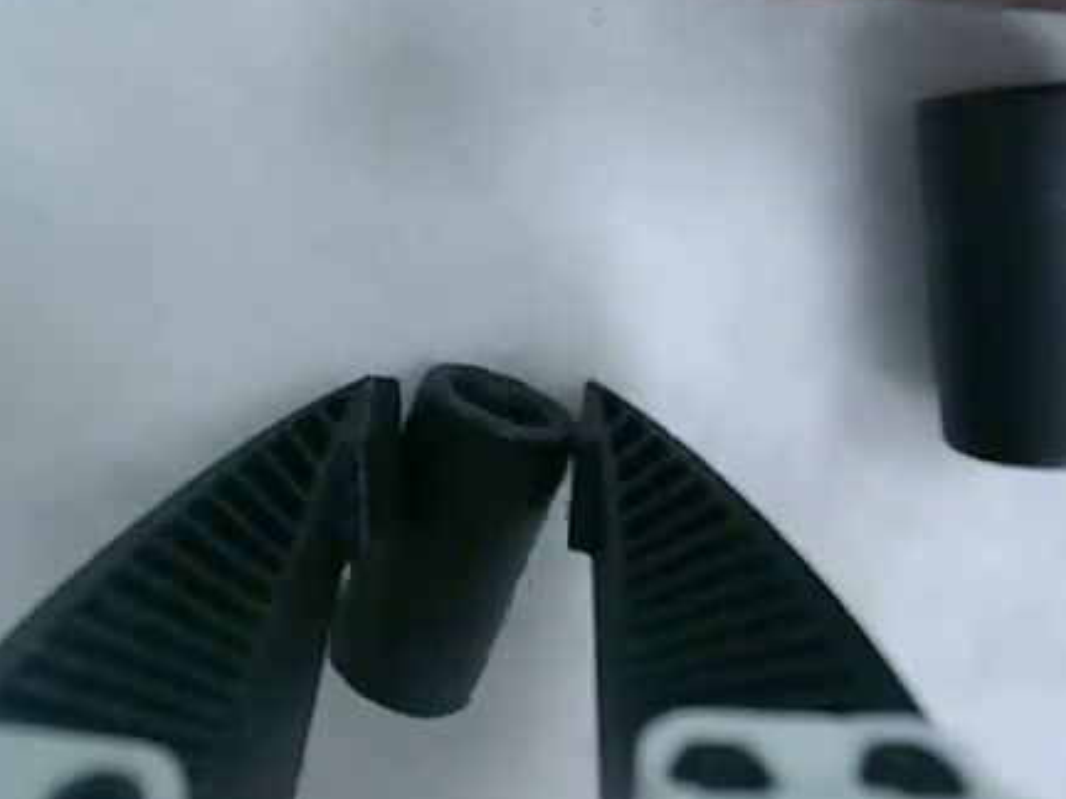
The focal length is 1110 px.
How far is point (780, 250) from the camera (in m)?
0.12
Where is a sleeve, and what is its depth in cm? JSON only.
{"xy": [445, 551], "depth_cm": 12.8}
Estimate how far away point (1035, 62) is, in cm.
11.6
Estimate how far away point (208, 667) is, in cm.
9.1
